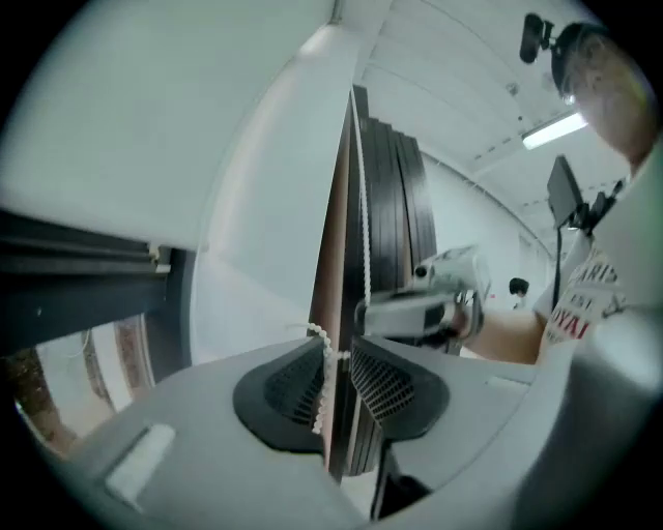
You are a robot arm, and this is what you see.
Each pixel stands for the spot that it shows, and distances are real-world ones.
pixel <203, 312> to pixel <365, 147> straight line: 69.6 centimetres
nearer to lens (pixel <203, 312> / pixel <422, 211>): pixel <203, 312>
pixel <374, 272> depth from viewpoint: 48.8 centimetres
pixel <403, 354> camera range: 6.6 centimetres
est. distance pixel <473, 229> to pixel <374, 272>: 207.7 centimetres
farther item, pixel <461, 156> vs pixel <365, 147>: pixel <461, 156>
